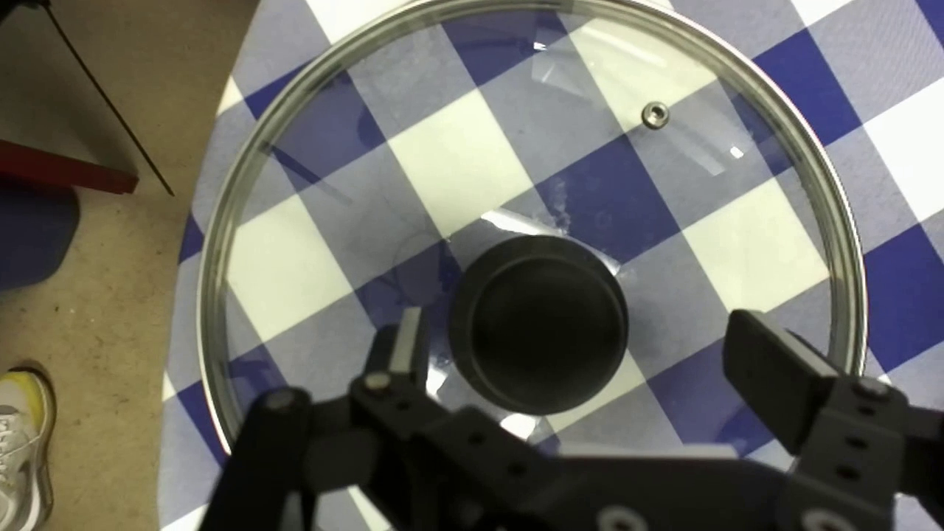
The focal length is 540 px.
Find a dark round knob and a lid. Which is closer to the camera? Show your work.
Dark round knob: pixel (539, 323), depth ~ 16.2 cm
Lid: pixel (496, 120), depth ~ 20.9 cm
Compare the depths: 16.2 < 20.9
Closer to the camera: dark round knob
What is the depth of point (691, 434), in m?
0.213
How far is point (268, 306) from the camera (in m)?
0.213
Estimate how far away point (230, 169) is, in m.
0.206
